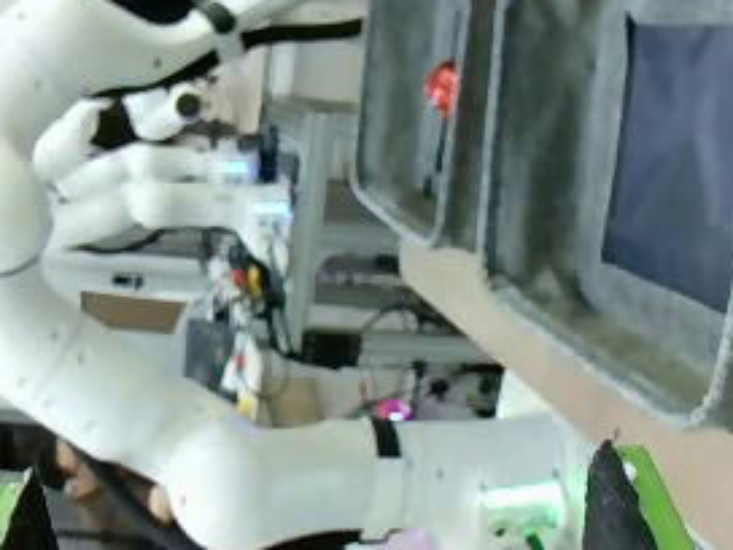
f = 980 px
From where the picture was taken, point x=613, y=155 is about 63 centimetres away.
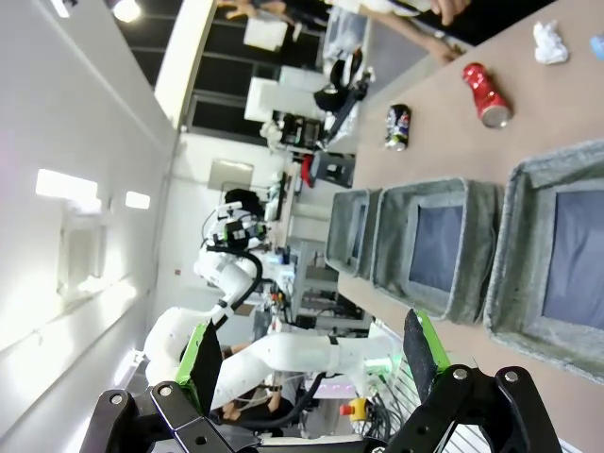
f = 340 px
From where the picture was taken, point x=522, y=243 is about 38 centimetres away.
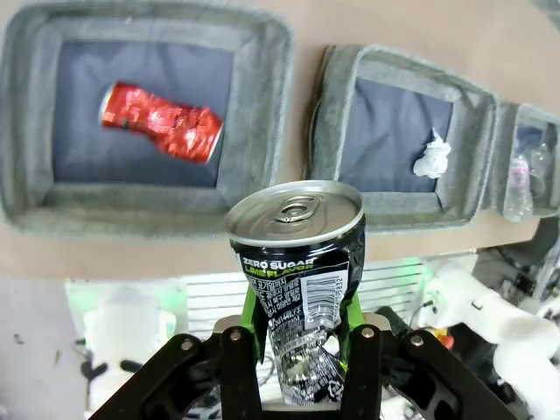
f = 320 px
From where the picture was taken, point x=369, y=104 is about 40 centimetres away.
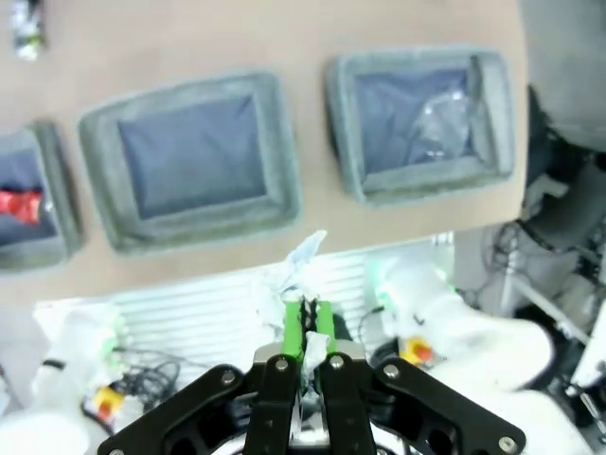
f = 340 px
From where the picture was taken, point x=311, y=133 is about 51 centimetres away.
